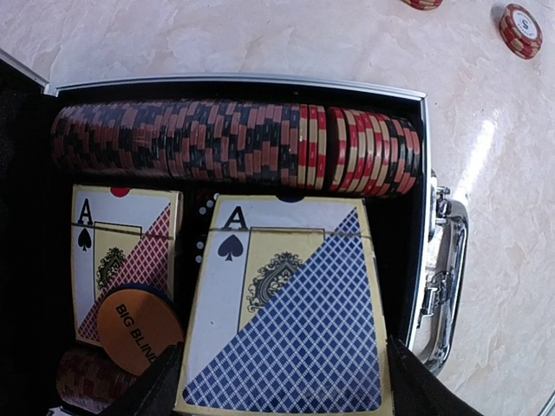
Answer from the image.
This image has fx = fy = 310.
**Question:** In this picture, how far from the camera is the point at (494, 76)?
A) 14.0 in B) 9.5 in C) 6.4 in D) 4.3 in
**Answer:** C) 6.4 in

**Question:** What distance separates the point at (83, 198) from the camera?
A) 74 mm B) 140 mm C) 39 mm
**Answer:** B) 140 mm

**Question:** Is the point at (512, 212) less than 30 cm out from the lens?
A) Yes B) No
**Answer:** A) Yes

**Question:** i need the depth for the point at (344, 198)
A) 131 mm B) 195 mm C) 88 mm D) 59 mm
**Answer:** A) 131 mm

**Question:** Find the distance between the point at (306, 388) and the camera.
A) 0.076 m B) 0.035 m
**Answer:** A) 0.076 m

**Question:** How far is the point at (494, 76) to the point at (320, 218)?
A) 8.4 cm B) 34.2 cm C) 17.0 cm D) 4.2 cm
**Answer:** C) 17.0 cm

